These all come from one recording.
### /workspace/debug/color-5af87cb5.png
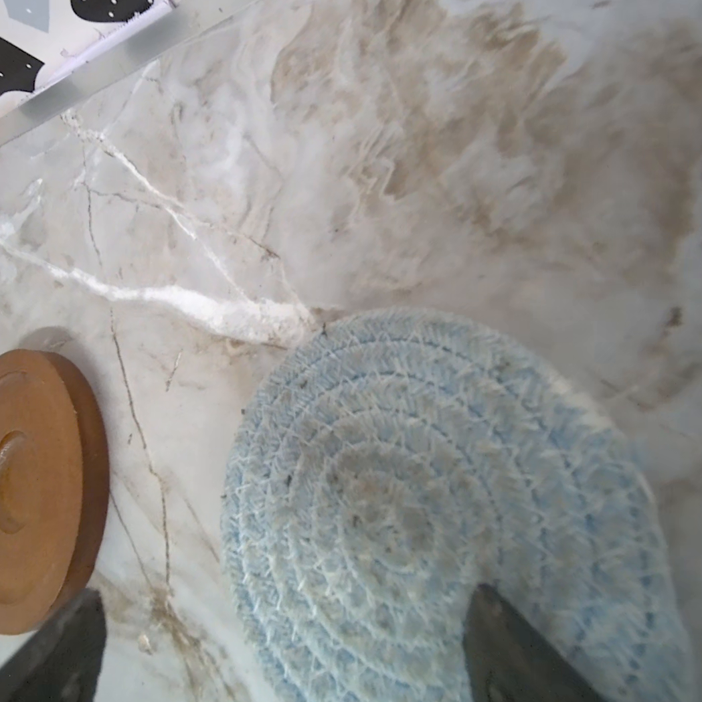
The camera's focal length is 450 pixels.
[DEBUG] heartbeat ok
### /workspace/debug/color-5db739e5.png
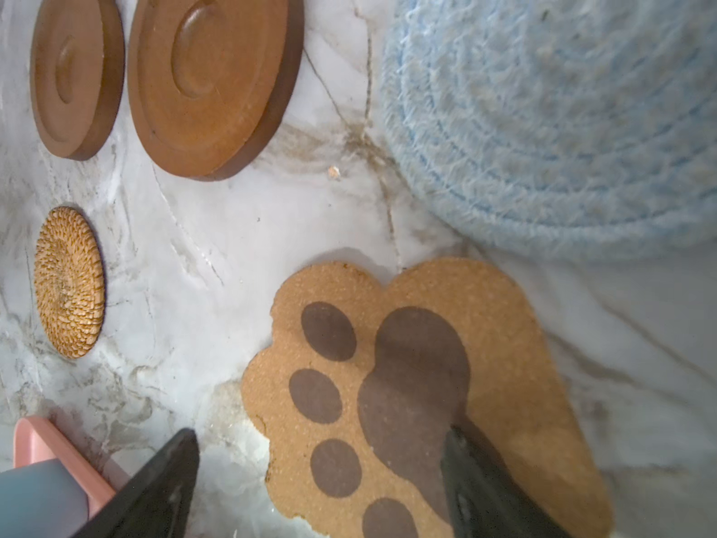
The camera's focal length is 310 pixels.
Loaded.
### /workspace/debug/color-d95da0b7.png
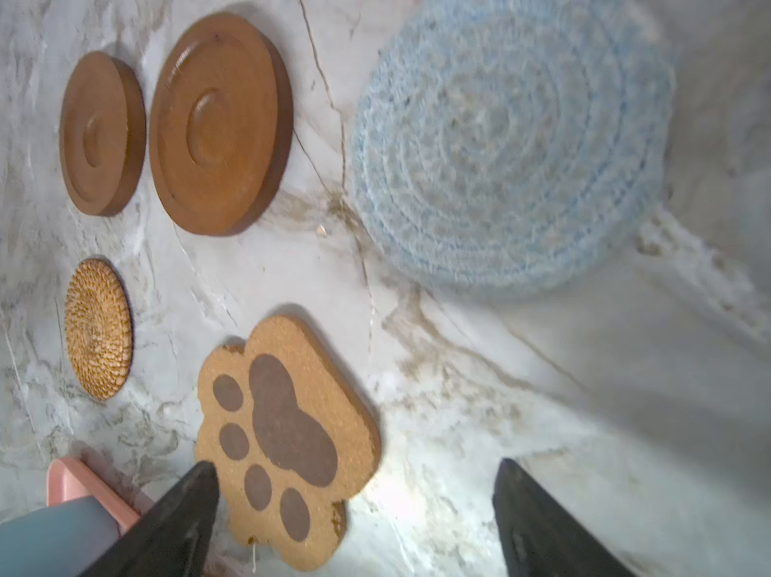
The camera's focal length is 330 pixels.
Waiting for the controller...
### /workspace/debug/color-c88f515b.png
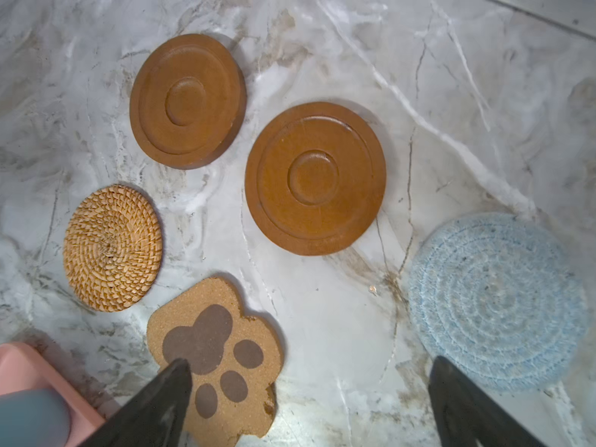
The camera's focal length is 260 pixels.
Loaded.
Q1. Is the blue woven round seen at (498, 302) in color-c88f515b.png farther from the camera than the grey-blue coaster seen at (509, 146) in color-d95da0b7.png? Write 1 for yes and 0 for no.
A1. 1

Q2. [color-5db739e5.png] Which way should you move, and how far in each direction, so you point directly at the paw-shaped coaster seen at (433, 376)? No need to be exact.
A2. Right: 4 cm; up: 1 cm

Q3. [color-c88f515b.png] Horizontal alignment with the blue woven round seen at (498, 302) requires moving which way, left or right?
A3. Right

